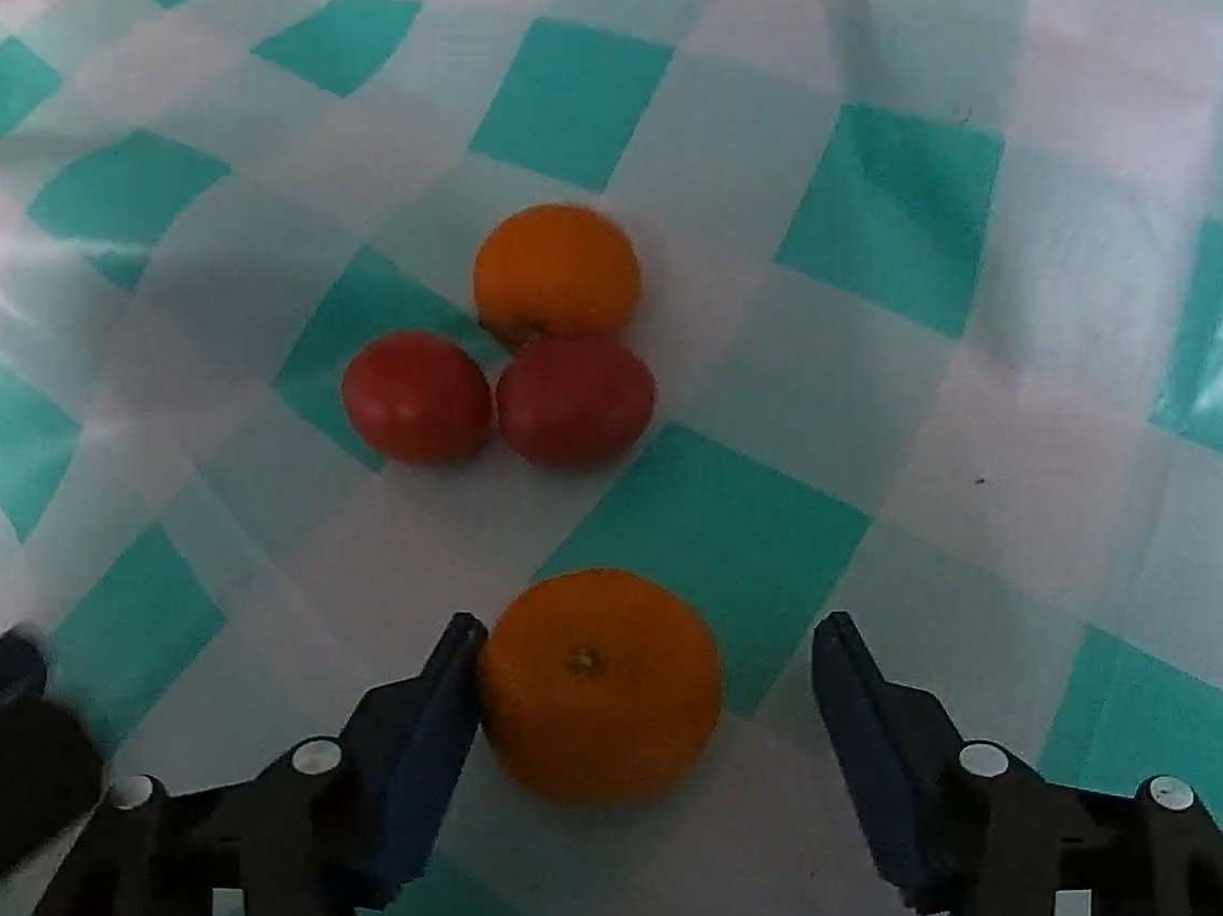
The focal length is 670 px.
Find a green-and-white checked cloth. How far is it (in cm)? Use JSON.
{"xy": [1062, 200], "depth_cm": 13.4}
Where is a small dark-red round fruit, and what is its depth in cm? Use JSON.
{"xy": [416, 396], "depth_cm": 15.1}
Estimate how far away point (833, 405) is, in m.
0.163
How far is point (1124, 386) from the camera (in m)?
0.138
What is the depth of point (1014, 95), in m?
0.132
